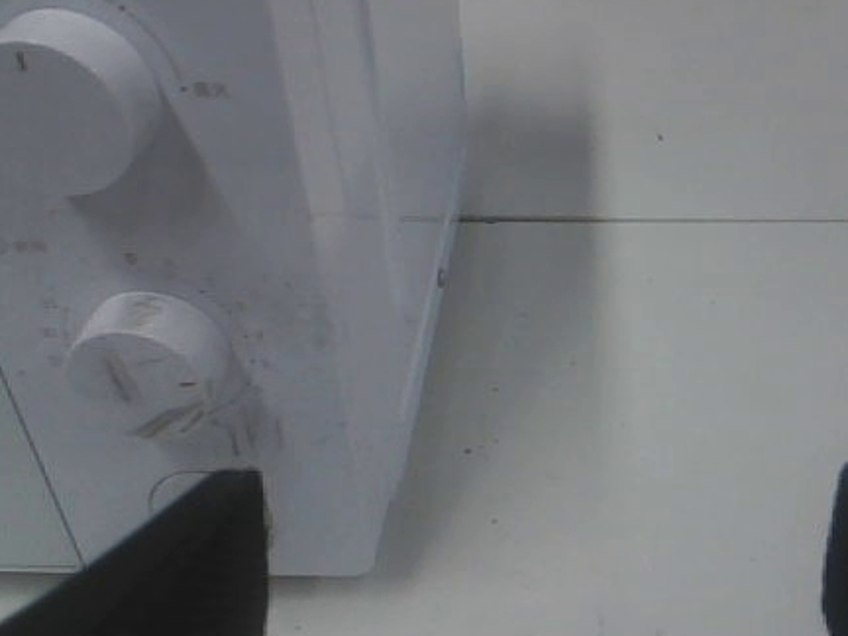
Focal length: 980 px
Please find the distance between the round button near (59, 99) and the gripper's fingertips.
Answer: 0.148 meters
